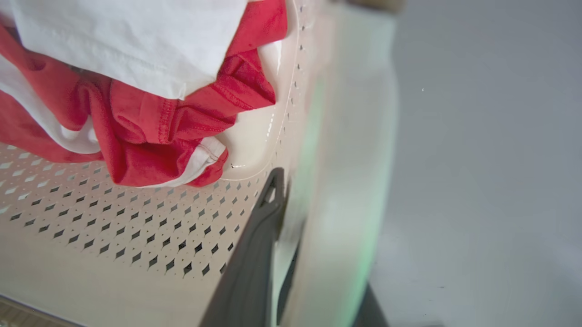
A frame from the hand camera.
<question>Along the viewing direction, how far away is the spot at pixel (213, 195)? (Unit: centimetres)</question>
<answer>22.9 centimetres.</answer>
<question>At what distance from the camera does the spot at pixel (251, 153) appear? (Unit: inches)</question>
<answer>Somewhere near 9.0 inches.</answer>
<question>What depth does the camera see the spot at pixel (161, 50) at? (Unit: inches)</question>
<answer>Roughly 5.8 inches.</answer>
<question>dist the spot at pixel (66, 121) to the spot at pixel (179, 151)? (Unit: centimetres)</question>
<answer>I get 7.6 centimetres.</answer>
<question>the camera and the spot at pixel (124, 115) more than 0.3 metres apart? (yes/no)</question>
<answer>No.</answer>
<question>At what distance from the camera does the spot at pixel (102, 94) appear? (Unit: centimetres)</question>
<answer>I'd say 15.9 centimetres.</answer>
